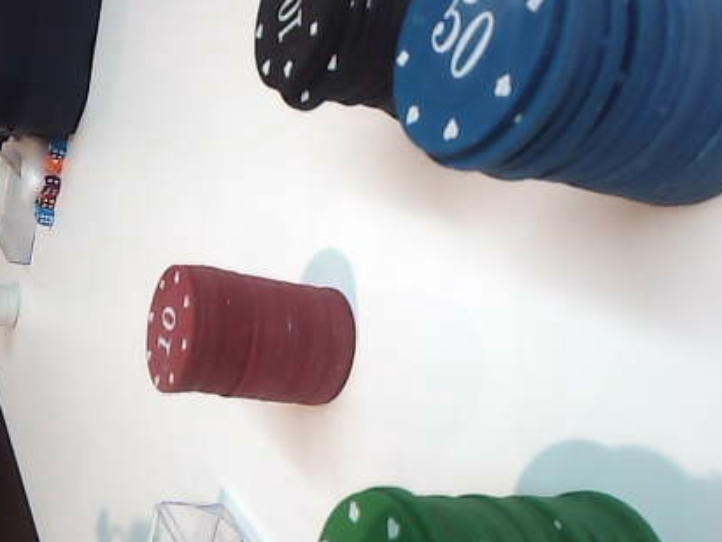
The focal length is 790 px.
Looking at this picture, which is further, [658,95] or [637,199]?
[637,199]

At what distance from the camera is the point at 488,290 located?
200mm

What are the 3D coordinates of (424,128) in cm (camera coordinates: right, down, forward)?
(1.1, -2.4, 13.9)

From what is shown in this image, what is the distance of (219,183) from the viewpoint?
1.159ft

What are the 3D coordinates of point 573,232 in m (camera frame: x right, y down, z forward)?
(0.046, -0.008, 0.180)

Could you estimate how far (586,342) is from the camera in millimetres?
172

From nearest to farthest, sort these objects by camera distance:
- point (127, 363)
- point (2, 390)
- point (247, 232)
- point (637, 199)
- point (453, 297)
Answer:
point (637, 199) → point (453, 297) → point (247, 232) → point (127, 363) → point (2, 390)

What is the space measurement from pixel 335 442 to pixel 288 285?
0.052 m

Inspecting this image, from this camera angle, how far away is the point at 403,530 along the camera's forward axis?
0.433ft

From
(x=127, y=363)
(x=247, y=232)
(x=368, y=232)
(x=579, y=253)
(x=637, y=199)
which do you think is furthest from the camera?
(x=127, y=363)

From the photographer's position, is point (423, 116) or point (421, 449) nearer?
point (423, 116)

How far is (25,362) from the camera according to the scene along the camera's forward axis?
66.2 centimetres

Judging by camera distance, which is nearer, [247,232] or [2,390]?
[247,232]

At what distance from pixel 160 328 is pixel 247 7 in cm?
17.6

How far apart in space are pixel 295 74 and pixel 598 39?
81 millimetres

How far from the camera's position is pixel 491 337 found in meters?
0.196

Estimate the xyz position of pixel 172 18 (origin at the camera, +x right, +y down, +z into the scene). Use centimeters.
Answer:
(-10.3, -13.8, 43.9)

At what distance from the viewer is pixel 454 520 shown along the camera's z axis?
0.445 ft

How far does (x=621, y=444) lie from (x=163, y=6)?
0.383 metres

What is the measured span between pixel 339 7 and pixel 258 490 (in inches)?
6.99

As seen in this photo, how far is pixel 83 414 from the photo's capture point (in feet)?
1.619

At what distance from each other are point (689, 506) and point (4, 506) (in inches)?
152.36

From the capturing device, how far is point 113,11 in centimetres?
54.7
